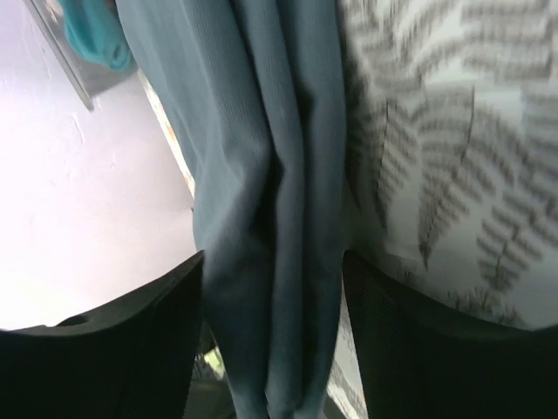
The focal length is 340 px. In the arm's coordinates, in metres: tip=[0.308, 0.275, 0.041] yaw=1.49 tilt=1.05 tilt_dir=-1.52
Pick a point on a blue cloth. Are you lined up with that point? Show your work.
Blue cloth: at (91, 25)
Going straight down, the gripper lands at: (327, 230)
Error right in the image: about -0.429 m
Error up in the image: about -0.086 m (measured parallel to the ground, though from here the point appears above the landing spot)
Image right, in the arm's axes = (cos(yaw), sin(yaw)) = (cos(1.49), sin(1.49)) = (0.081, 0.997)
Image up, in the arm's axes = (-sin(yaw), cos(yaw)) = (-0.997, 0.081)
Move = error right * image right + error up * image up = -0.429 * (0.081, 0.997) + (-0.086) * (-0.997, 0.081) = (0.051, -0.435) m
New position = tip + move = (0.308, 0.275) + (0.051, -0.435) = (0.359, -0.160) m
Distance to move = sqrt(0.051^2 + (-0.435)^2) = 0.438 m
Lined up (within 0.02 m)? 0.438 >= 0.02, so no
